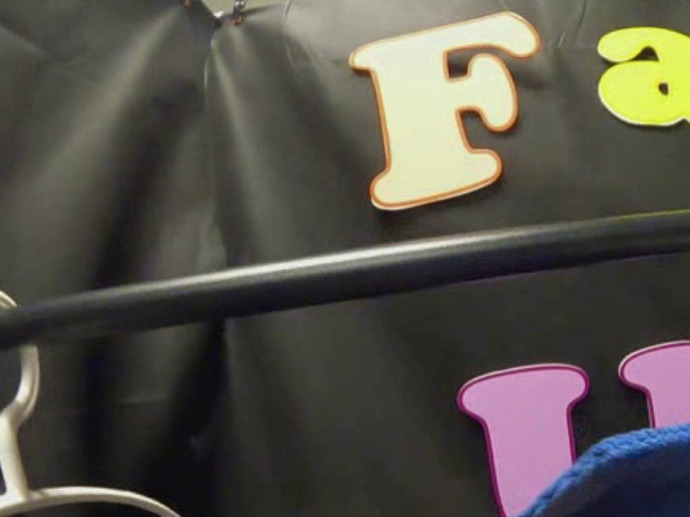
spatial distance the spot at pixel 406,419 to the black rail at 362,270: 438 mm.
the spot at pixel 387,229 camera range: 592 mm.
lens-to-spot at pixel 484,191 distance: 577 mm.
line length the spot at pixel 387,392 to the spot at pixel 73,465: 347 mm.
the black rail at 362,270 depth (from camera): 147 mm.
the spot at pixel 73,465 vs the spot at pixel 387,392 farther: The spot at pixel 387,392.
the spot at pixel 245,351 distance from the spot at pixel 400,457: 219 mm.
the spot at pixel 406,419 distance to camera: 534 mm.
